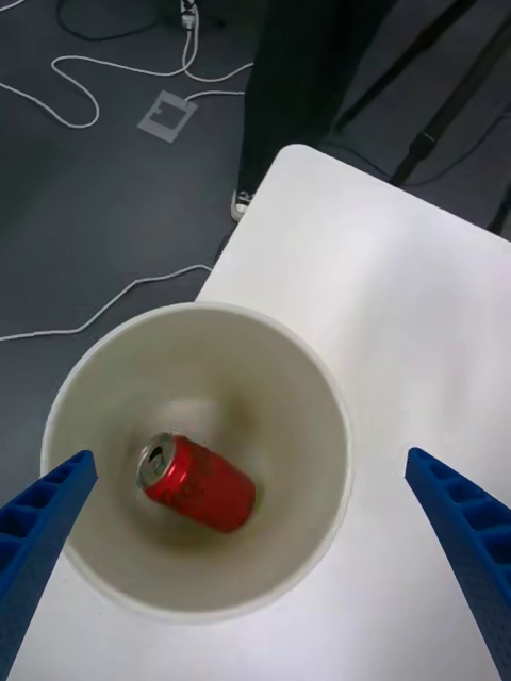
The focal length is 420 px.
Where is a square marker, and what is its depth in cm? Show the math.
Position in the image: (162, 113)
Edges: (151, 105), (182, 127)
Apparent span = sqrt((182 - 151)^2 + (127 - 105)^2) = 38 px
Physical span ≈ 14.9 cm
Distance from the camera = focal length * physical span / apparent span = 420 * 14.9 / 38 = 164.7 cm
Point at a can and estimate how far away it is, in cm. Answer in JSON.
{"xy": [197, 496], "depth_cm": 35.3}
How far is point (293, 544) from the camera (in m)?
0.308
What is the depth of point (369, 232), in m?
0.669
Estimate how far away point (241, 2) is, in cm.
182.7
